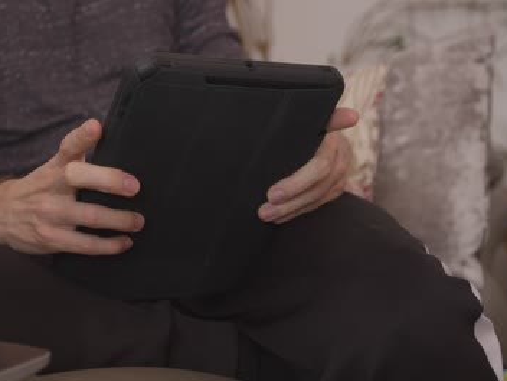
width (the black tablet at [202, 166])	0.2m
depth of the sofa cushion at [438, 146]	1.6m
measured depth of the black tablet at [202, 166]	1.1m
